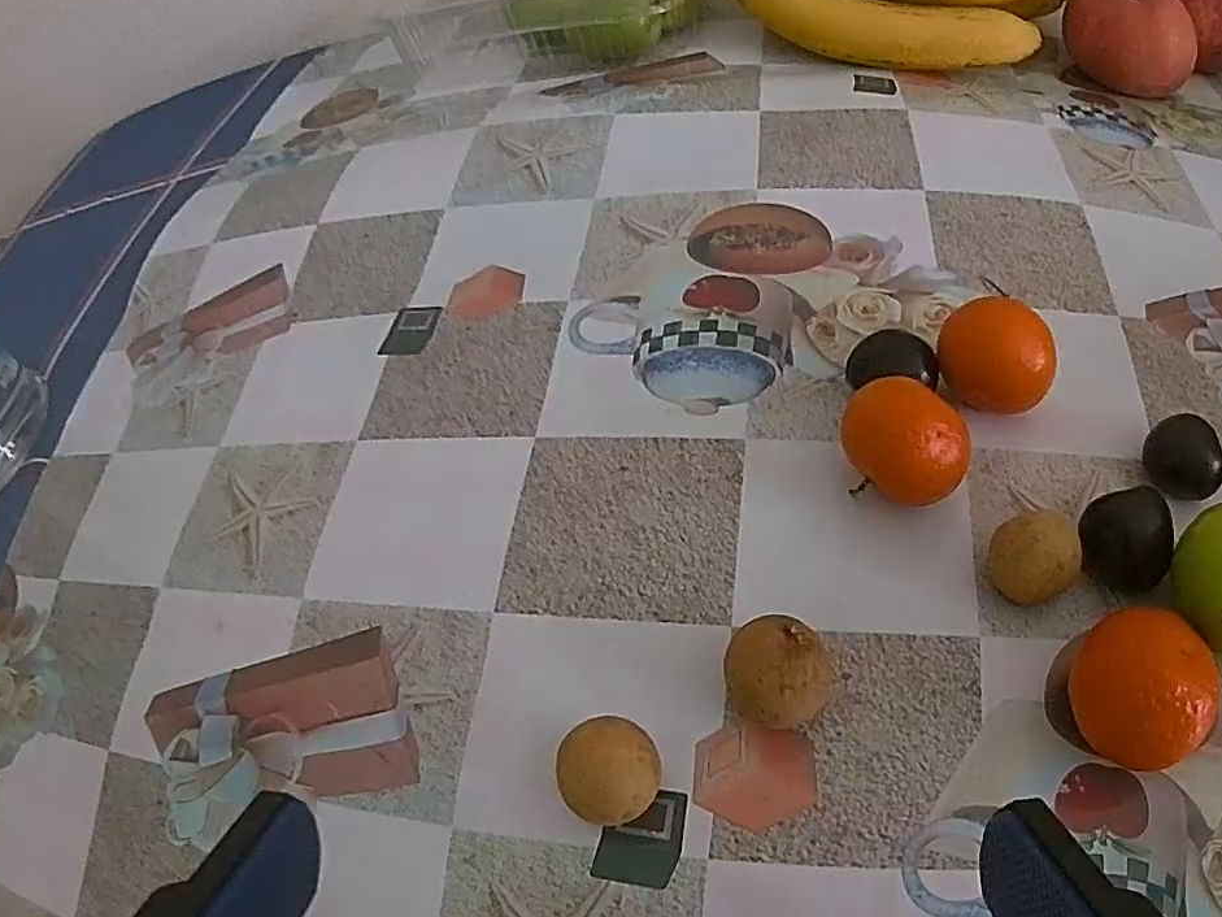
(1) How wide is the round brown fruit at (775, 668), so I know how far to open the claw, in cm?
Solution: 2.6cm
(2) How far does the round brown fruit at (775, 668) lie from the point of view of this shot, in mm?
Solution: 178mm
